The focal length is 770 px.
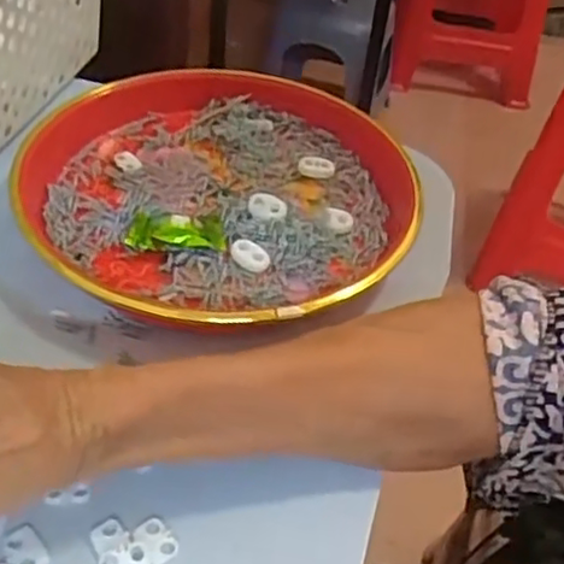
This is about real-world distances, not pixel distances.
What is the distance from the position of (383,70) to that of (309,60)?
31.2 centimetres

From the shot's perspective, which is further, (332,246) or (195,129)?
(195,129)

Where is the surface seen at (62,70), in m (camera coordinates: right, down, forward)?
(-0.150, -0.144, 0.518)

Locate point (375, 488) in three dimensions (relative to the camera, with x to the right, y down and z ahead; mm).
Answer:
(39, 86, 326)

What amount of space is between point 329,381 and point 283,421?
23 mm

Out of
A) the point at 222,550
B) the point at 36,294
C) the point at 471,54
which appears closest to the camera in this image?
the point at 222,550

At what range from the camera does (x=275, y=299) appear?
39.2 centimetres

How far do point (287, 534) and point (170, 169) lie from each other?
240 mm

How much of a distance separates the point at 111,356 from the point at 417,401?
147mm

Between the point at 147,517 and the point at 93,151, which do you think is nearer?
the point at 147,517

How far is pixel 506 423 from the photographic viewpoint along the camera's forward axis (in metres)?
0.32

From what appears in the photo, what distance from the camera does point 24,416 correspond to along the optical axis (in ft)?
0.83

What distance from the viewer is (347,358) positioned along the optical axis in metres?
0.31

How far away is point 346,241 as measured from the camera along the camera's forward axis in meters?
0.43

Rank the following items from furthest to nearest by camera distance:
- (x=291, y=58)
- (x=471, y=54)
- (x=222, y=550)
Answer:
(x=471, y=54)
(x=291, y=58)
(x=222, y=550)

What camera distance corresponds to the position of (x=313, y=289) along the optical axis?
0.40 meters

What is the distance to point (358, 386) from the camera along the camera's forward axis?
30.4 cm

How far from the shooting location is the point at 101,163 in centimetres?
46.6

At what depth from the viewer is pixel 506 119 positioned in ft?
7.67

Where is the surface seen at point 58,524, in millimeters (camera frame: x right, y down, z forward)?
(-85, 93, 302)

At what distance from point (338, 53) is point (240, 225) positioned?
1.78 m

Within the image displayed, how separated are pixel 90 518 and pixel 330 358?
0.11 meters

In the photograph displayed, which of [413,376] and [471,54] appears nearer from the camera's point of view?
[413,376]
